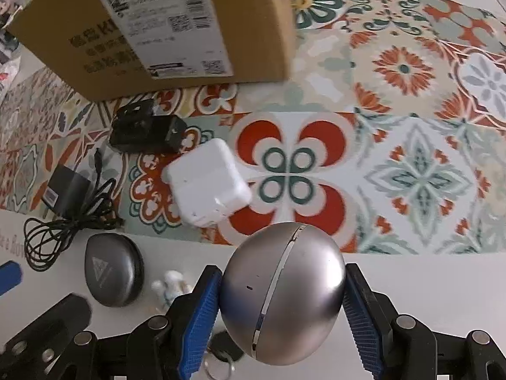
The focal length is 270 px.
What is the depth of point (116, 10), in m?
0.12
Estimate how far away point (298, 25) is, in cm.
21.7
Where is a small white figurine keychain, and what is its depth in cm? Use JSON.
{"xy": [172, 284], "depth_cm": 15.6}
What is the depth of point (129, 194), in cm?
19.6
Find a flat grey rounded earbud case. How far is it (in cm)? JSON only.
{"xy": [115, 273], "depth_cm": 15.2}
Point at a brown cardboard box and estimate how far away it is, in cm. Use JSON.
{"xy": [172, 11], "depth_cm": 12.7}
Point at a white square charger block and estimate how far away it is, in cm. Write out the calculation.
Position in the image: (207, 186)
Endpoints: (173, 202), (239, 169)
Size in pixels = √((239 − 173)² + (202 − 169)²) = 74 px
True size ≈ 4.5 cm
Distance = focal length × true size / size in pixels = 270 × 4.5 / 74 = 16.4 cm
